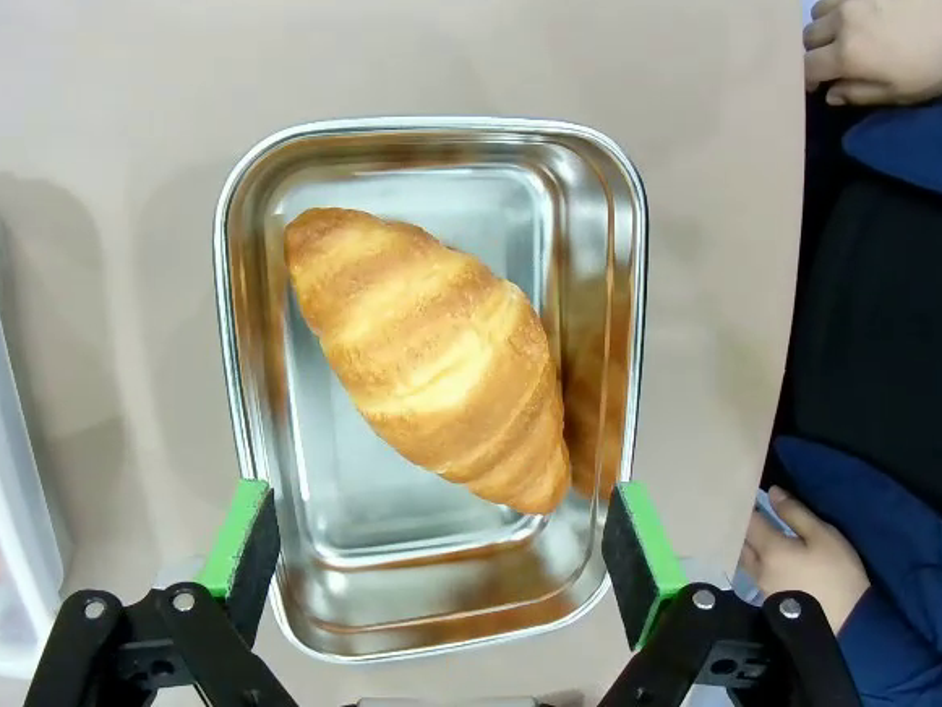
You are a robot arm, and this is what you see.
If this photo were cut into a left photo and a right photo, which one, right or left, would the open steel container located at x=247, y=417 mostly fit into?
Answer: left
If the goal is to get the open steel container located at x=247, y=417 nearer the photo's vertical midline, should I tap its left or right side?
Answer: left
